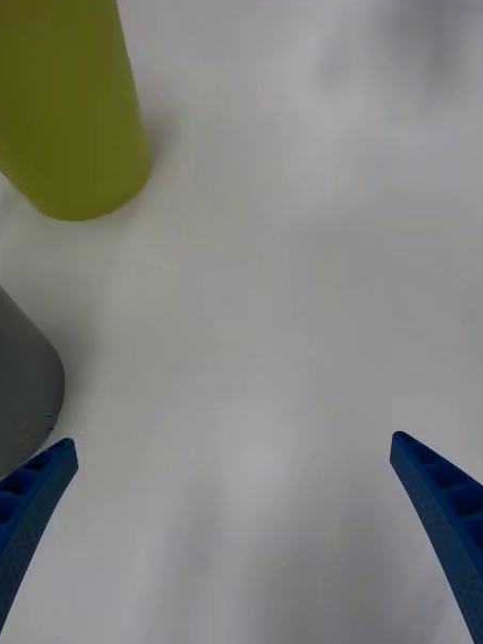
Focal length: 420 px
* **depth reading for the point at (407, 393):** 0.357 m
* **the point at (128, 156) compared to the point at (377, 421), nearer:** the point at (377, 421)
* **estimated depth of the point at (342, 622):** 0.289 m
* **the point at (418, 410) depth from viewpoint:** 0.350 m
